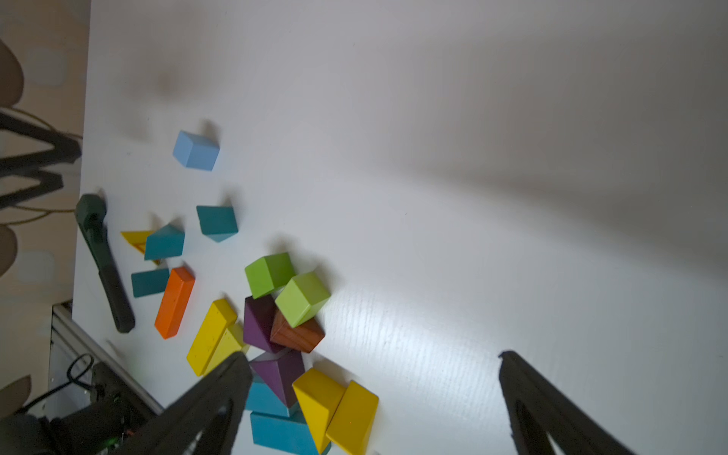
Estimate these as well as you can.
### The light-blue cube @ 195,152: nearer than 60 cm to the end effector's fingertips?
yes

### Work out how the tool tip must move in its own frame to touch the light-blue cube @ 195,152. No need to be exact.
left by 19 cm, up by 3 cm, forward by 22 cm

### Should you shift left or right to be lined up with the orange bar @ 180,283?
left

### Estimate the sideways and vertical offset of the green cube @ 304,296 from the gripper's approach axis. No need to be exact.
left by 5 cm, down by 6 cm

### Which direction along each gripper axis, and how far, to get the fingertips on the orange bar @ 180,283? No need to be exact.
left by 23 cm, down by 11 cm, forward by 19 cm

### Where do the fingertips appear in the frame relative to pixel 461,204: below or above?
below

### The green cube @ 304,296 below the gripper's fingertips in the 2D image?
no

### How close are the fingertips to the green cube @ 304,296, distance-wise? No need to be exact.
13 cm

